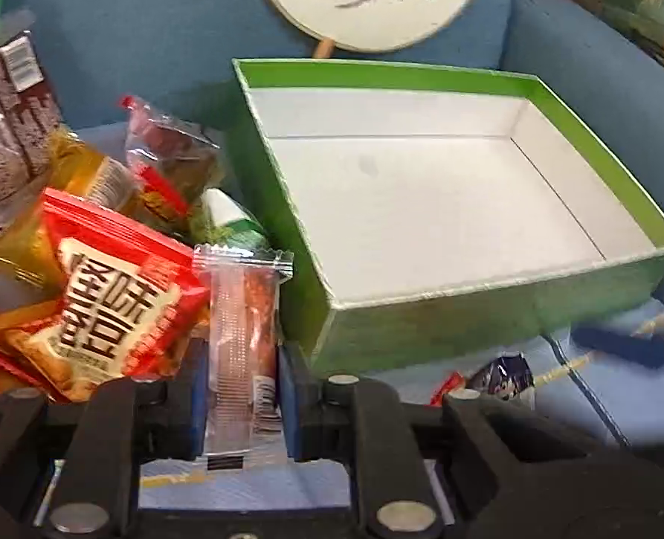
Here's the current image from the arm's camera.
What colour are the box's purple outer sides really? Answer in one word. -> Green
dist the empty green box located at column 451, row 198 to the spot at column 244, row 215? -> 188 millimeters
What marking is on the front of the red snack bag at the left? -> Large dark Chinese characters
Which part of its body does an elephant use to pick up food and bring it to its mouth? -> An elephant uses its trunk.
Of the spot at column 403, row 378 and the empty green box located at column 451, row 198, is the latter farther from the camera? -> yes
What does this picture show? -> A black gripper holds a clear-wrapped snack near a pile of packaged snacks and an open box on a blue surface.
